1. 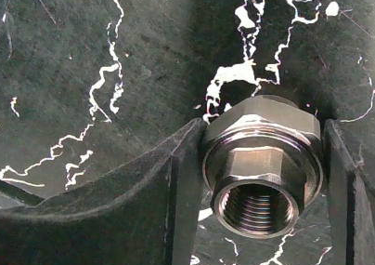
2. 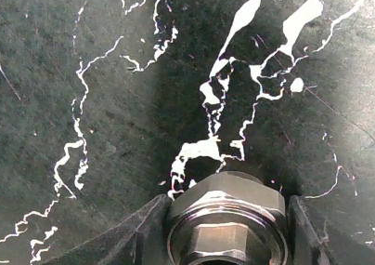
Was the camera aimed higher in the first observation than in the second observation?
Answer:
no
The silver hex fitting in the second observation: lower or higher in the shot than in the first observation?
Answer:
lower
